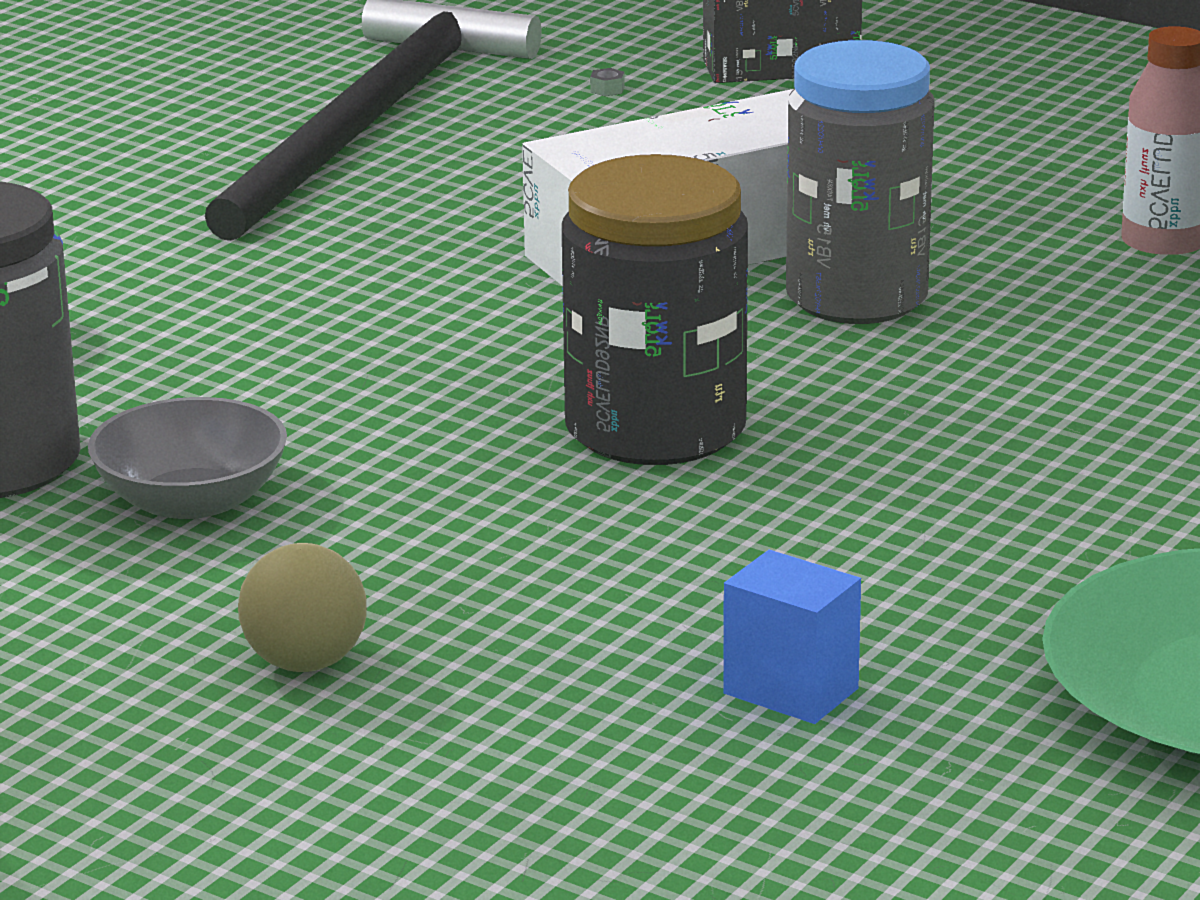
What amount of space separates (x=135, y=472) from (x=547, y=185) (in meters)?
0.312

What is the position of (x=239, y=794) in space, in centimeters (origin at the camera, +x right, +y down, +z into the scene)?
(-14.6, 14.0, 144.7)

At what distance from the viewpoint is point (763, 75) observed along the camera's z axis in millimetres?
2161

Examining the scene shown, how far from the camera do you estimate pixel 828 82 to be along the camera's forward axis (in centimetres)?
179.1

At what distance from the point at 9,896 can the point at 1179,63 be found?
823mm

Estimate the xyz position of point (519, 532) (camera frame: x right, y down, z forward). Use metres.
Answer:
(-0.037, 0.038, 1.646)

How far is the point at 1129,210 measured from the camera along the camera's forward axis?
6.316 feet

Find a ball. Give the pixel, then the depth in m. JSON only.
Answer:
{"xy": [302, 607], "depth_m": 1.501}

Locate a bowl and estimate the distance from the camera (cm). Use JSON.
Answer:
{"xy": [188, 454], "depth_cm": 170.3}

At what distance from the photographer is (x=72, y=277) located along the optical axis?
191.1 centimetres

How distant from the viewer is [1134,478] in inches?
66.43

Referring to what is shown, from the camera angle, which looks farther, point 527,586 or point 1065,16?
point 1065,16

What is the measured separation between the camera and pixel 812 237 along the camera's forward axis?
1829mm

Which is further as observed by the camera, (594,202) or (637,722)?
(594,202)

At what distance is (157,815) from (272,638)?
10.7 centimetres

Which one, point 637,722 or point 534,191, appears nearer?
point 637,722

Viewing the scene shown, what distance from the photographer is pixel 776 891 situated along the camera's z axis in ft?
4.526

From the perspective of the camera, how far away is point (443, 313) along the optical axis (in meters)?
1.864

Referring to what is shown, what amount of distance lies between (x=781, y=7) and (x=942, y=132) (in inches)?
5.32
